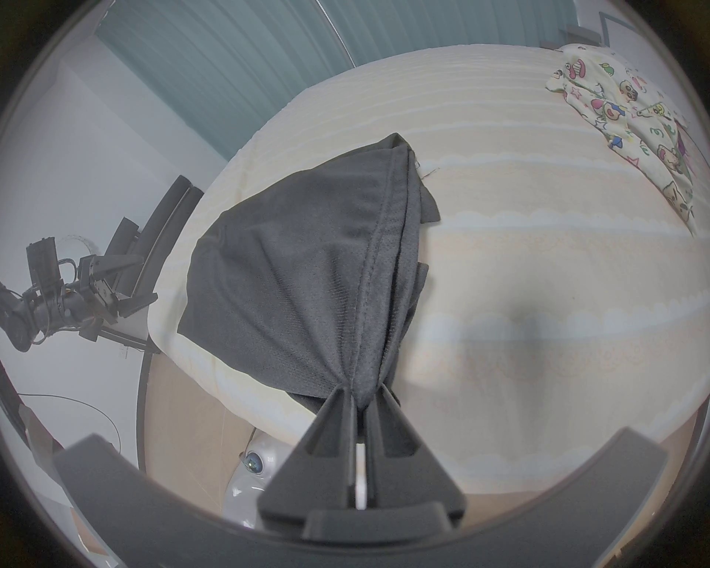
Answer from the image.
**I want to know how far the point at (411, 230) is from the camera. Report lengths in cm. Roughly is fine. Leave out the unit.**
11

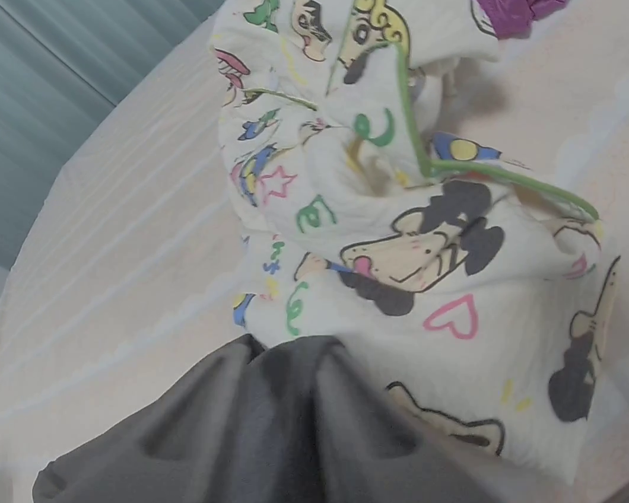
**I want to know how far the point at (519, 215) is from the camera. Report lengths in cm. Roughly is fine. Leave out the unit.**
9

